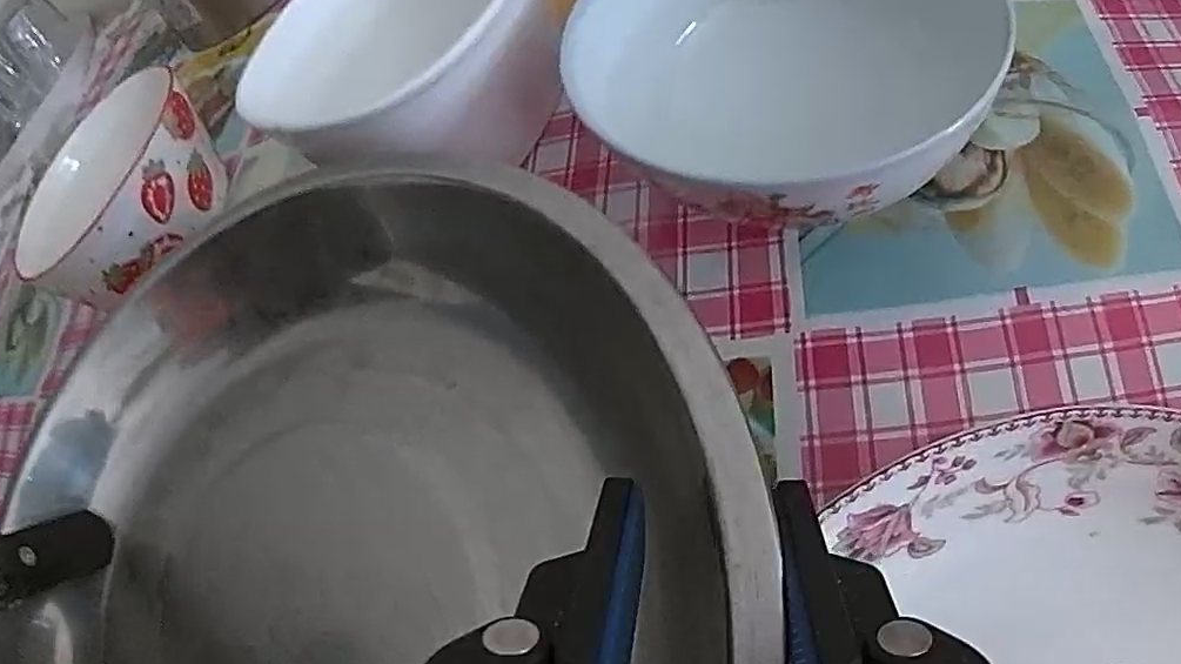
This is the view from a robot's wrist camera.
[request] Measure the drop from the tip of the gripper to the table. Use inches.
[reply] The drop is 1.6 in.
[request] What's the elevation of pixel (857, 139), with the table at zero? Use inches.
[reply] Its height is 1.1 in.
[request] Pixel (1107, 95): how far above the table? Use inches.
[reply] It's 0.0 in up.
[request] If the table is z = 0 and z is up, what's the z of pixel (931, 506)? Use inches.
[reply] It's 0.8 in up.
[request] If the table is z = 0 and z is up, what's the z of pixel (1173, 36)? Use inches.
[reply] It's 0.0 in up.
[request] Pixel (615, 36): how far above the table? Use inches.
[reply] It's 1.8 in up.
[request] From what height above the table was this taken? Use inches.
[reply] The camera is at 6.6 in.
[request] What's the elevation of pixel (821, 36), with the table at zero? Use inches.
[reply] Its height is 1.1 in.
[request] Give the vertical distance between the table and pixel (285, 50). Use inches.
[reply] Its height is 2.2 in.
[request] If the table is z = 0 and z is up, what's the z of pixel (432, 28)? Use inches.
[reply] It's 0.8 in up.
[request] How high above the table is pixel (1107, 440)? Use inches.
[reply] Its height is 1.0 in.
